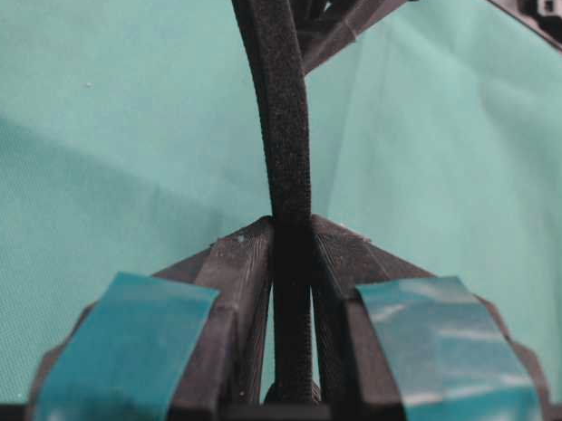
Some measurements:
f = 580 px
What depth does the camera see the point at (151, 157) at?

31.1 centimeters.

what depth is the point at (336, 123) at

39.7 centimeters.

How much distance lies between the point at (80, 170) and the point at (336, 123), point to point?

approx 18.2 centimeters

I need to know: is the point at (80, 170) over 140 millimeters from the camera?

Yes.

